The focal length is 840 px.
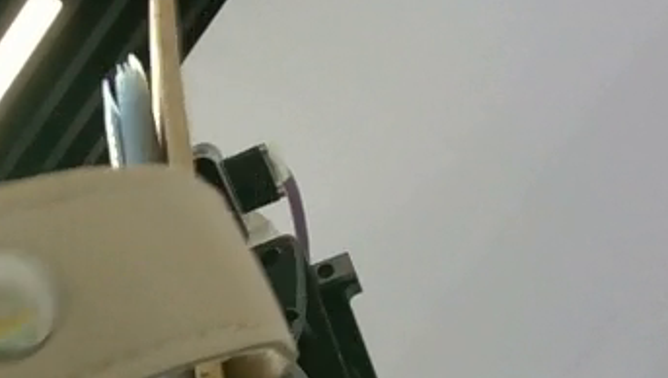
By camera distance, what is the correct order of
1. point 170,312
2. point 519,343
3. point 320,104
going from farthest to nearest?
point 320,104 > point 519,343 > point 170,312

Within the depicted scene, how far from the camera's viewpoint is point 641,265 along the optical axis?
0.685m

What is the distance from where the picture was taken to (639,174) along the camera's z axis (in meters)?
0.702

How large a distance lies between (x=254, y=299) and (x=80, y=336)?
2.2 cm

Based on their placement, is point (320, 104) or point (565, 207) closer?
point (565, 207)

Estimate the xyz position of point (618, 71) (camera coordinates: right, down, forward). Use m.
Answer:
(0.225, -0.093, 0.728)

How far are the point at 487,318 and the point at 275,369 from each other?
0.623m

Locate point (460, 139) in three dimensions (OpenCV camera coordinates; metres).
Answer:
(0.106, -0.042, 0.760)

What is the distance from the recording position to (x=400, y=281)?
746 mm

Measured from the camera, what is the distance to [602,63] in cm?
73.5

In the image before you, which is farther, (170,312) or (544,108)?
(544,108)

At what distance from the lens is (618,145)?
0.712 m

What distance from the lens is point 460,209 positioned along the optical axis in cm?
74.3

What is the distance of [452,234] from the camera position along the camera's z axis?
740 millimetres

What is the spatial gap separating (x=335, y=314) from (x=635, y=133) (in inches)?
18.84

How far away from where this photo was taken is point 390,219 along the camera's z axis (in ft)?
2.503

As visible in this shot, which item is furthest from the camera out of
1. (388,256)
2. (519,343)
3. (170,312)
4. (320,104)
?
(320,104)

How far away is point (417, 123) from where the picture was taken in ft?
2.553

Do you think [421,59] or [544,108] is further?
[421,59]

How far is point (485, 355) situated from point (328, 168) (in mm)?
221

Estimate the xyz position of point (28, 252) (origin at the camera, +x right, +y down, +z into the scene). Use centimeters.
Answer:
(-3.4, 0.7, 8.9)

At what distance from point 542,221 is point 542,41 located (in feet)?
0.512

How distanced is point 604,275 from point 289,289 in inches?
18.62
